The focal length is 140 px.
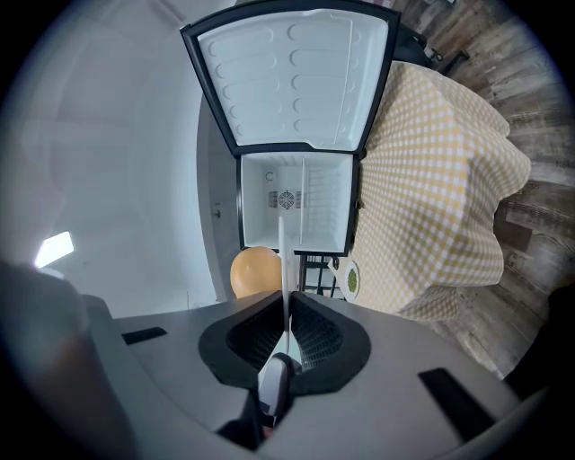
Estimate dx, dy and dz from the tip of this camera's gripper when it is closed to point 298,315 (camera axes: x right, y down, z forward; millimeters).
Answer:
(15, 15, -14)

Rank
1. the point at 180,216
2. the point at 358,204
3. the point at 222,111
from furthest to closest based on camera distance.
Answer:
the point at 180,216 > the point at 358,204 > the point at 222,111

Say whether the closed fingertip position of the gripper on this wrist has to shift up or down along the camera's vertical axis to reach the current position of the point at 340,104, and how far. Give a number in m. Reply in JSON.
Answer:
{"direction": "up", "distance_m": 0.364}

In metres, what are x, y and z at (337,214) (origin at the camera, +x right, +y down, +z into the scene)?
(0.226, -0.056, 0.610)

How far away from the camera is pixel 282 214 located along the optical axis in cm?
74.0

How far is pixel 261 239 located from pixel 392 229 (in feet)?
1.73

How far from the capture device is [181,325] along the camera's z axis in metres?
0.05

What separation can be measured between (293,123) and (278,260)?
39.3 cm

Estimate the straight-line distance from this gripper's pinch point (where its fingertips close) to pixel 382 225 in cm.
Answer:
35.4

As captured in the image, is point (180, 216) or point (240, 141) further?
point (180, 216)

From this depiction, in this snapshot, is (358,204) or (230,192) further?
(230,192)

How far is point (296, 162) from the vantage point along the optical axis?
0.58 meters

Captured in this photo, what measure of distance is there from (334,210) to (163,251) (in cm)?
233.8

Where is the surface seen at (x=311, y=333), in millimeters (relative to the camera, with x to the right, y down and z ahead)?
(15, 73, 77)

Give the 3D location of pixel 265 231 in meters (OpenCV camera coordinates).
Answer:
(-0.131, 0.029, 0.757)

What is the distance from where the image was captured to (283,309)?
0.10 meters

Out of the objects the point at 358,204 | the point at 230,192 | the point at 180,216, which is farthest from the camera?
the point at 230,192

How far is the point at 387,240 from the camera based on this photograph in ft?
0.99

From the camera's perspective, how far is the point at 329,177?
0.66 metres

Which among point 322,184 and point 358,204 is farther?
point 322,184

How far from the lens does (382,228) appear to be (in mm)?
332

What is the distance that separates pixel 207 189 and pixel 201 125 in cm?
75.9

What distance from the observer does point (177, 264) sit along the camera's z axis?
1.63m

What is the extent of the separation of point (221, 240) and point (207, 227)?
1.57 meters

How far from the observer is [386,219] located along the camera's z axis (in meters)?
0.31

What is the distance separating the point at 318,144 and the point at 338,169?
0.952ft

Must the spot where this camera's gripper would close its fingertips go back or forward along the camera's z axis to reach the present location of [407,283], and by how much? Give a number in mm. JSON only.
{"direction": "forward", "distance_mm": 103}
